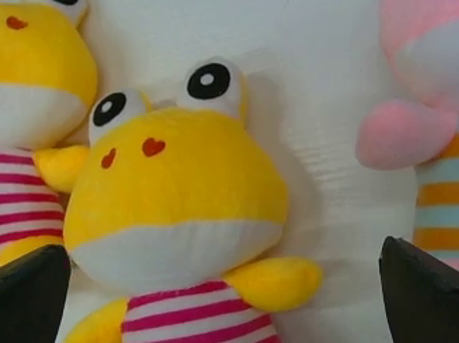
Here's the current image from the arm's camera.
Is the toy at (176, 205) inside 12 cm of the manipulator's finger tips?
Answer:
yes
